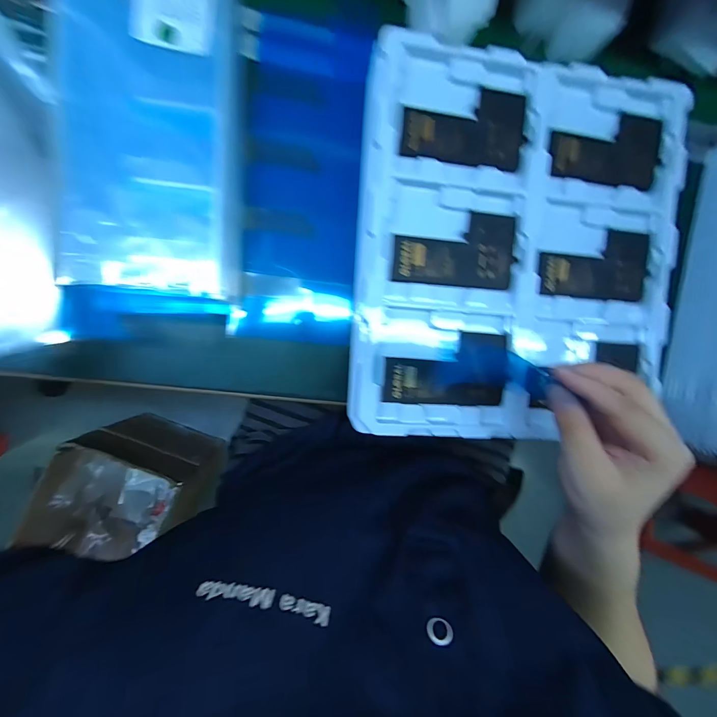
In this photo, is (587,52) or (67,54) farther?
(587,52)

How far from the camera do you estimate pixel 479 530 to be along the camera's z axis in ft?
0.818

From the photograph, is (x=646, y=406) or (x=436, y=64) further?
(x=436, y=64)

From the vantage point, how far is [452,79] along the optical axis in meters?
0.272

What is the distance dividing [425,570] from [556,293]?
251mm

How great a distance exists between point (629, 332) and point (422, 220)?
0.226 m

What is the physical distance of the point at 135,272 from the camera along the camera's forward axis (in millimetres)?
254

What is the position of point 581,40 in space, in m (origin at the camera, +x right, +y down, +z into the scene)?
(0.210, -0.299, 0.311)

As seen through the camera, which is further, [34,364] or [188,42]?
[34,364]

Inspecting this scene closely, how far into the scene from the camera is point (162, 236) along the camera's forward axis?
25.7 cm

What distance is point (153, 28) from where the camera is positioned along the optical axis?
0.245 metres

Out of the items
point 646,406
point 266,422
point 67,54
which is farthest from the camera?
point 266,422

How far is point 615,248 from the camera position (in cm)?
30.4

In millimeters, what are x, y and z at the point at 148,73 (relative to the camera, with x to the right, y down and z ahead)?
(-159, -215, 249)

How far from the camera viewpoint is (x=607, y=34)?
0.305 m

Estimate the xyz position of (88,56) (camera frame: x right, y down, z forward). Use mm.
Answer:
(-196, -220, 240)

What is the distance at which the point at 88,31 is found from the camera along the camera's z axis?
239 millimetres

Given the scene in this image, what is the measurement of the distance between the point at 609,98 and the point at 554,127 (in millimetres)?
56

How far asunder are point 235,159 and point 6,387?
105.7 cm

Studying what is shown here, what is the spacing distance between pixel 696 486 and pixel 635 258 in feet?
3.040

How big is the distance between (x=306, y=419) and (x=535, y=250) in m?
0.309

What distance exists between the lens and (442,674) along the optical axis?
15.8 cm

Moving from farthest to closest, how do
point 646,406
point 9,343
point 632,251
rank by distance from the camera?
point 632,251
point 9,343
point 646,406
